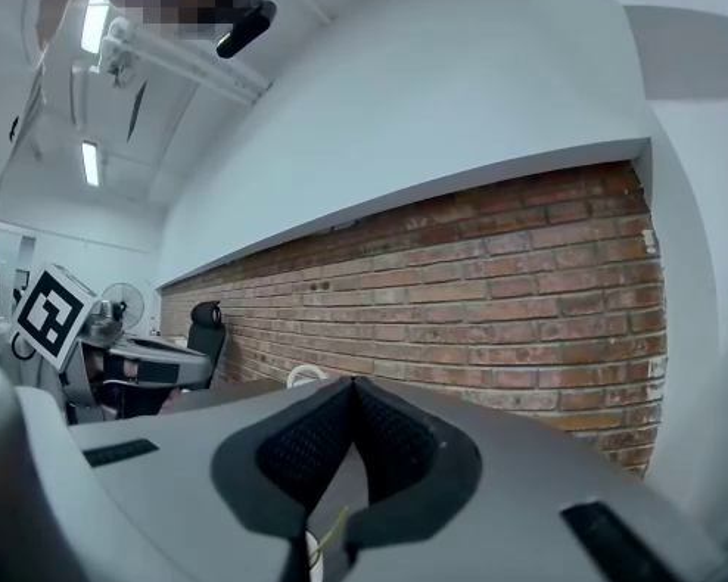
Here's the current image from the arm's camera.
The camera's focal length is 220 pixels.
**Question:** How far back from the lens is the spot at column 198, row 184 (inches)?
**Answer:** The depth is 73.6 in.

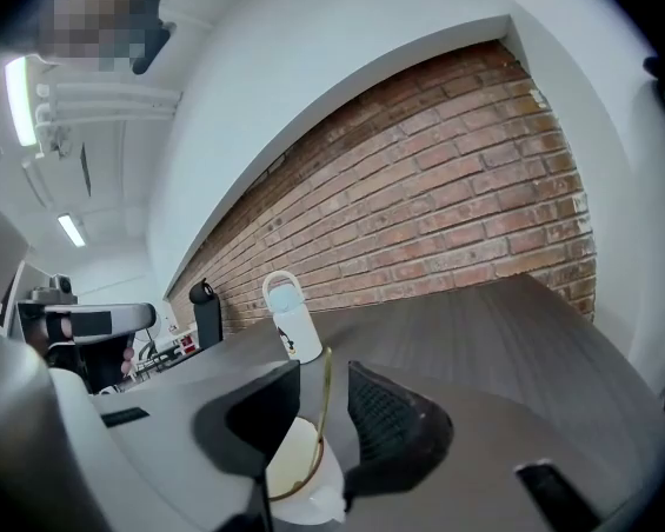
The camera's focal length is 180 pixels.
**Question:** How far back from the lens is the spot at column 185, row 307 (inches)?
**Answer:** The depth is 79.8 in.

